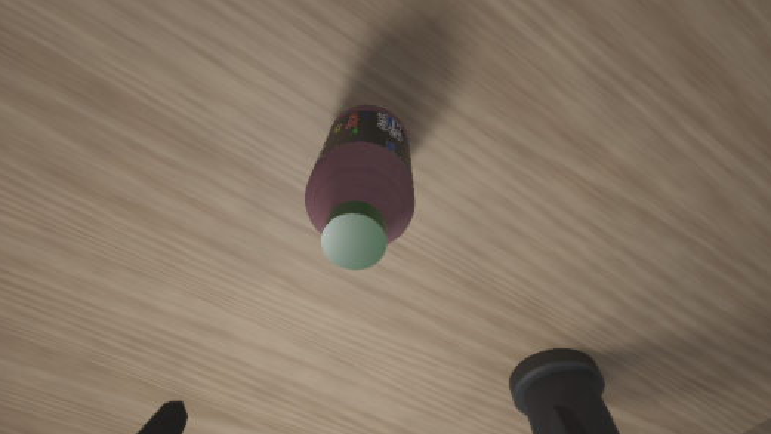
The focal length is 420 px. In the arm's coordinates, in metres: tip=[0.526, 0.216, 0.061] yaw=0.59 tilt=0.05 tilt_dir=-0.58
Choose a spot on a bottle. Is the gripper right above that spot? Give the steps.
Bottle: at (361, 187)
Going straight down, the gripper lands at: (376, 239)
Error right in the image ~ -0.007 m
Error up in the image ~ 0.015 m
Image right, in the arm's axes = (cos(yaw), sin(yaw)) = (cos(0.59), sin(0.59)) = (0.831, 0.556)
Image up, in the arm's axes = (-sin(yaw), cos(yaw)) = (-0.556, 0.831)
Move = error right * image right + error up * image up = -0.007 * (0.831, 0.556) + 0.015 * (-0.556, 0.831) = (-0.014, 0.009) m
New position = tip + move = (0.526, 0.216) + (-0.014, 0.009) = (0.512, 0.225) m
Length of the move = sqrt((-0.014)**2 + 0.009**2) = 0.017 m
Lined up (within 0.02 m)? 0.017 < 0.02, so yes
